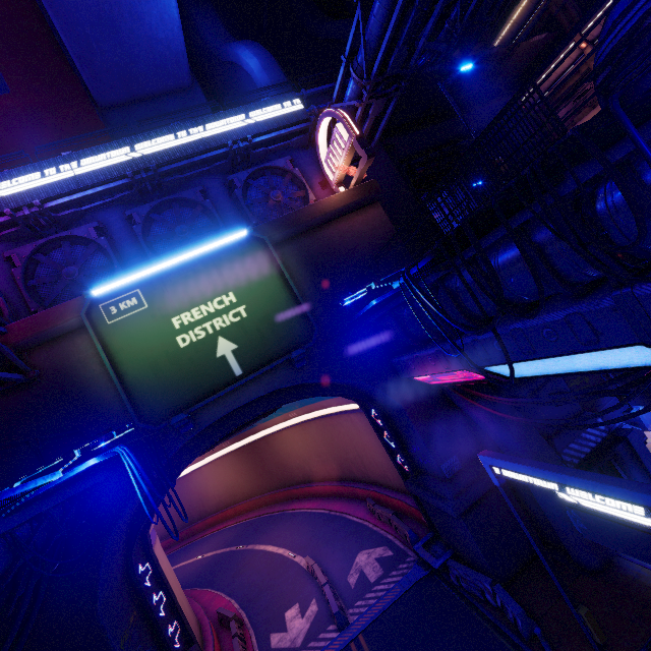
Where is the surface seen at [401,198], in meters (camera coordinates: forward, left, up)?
(21.03, -4.90, 8.18)

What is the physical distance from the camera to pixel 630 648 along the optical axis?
31.7ft

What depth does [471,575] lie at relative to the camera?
13.8 meters

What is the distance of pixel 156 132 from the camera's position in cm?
1582

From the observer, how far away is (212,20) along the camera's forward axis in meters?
27.1

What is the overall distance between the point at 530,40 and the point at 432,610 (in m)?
32.7

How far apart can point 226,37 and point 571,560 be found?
131 ft

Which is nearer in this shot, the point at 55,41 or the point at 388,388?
the point at 388,388

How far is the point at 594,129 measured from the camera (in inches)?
121

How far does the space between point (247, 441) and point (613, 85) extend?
138 feet

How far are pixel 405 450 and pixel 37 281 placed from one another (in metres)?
19.4

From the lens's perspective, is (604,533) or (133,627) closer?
(604,533)

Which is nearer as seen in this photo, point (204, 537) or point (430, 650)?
point (430, 650)

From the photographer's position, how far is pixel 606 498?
6.29 meters

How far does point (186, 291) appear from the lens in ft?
43.3

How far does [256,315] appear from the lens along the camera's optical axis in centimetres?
1359

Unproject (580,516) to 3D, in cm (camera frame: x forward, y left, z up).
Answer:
(705, -552, -413)

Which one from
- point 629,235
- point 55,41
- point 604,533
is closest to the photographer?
point 629,235

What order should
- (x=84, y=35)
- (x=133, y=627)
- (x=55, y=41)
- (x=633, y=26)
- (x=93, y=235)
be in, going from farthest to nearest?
(x=55, y=41)
(x=84, y=35)
(x=93, y=235)
(x=133, y=627)
(x=633, y=26)

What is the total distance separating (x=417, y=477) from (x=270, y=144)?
20107 millimetres

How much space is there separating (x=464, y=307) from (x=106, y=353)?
12.5 meters

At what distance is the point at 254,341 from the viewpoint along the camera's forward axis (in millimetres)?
13344

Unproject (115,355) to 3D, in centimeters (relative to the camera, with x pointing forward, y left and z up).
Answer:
(1211, 781, -112)
